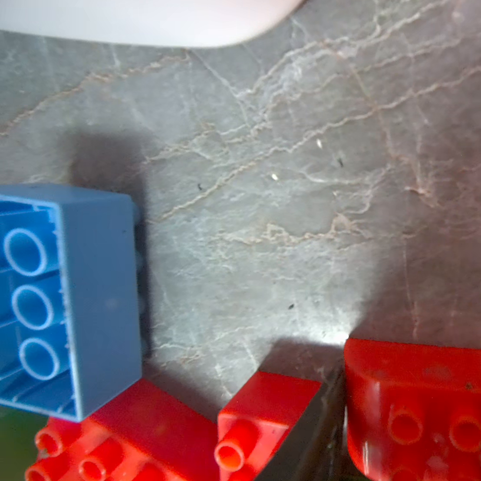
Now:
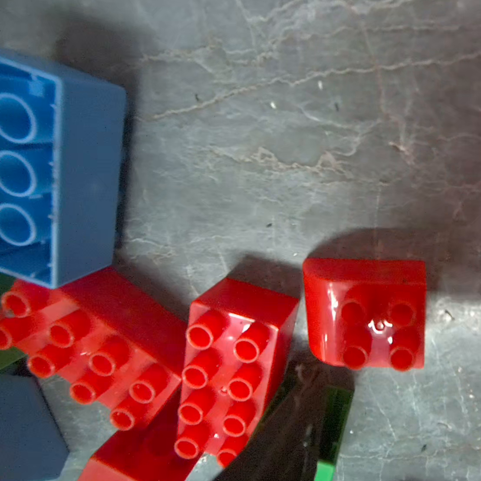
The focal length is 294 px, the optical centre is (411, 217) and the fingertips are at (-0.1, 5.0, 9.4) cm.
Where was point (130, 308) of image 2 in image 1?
[162, 424]
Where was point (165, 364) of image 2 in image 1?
out of view
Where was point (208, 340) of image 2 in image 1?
[239, 459]
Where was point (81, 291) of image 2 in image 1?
[110, 416]
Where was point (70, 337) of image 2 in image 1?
[101, 472]
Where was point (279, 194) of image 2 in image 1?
[296, 270]
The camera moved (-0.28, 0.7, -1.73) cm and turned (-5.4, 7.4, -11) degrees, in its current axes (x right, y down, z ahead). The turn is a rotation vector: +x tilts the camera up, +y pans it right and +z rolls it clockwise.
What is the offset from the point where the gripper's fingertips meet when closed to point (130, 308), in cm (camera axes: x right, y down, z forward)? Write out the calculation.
Match in image 1: (162, 424)
Lens distortion: small
Corrected for the turn = (162, 424) rotated by (5.4, -7.4, 11) degrees = (69, 352)
Shift in x = 69 - 130 = -61 px
Pixels from centre = 69 - 411 = -342 px
Depth = (focal length * move right - pixels from centre * move ahead) / shift = (294 * (-0.28) - (-342) * (-1.73)) / (-61) = (-82.32 - 591.66) / (-61) = -673.98 / (-61) = 11.0 cm
Right of the camera ≈ -10.6 cm
Down from the camera ≈ 3.2 cm
From the fingertips = (right, down, depth) - fingertips = (-10.6, 3.2, 11.0) - (-0.1, 5.0, 9.4) = (-10.5, -1.8, 1.6) cm
Between the fingers? no
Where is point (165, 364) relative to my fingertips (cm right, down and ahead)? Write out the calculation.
Match in image 1: out of view, so can't triangulate
Estimated depth ≈ 11.0 cm
Right of the camera ≈ -9.3 cm
Down from the camera ≈ 5.1 cm
From the fingertips = (right, down, depth) - fingertips = (-9.3, 5.1, 11.0) - (-0.1, 5.0, 9.4) = (-9.2, 0.1, 1.6) cm
Between the fingers? no
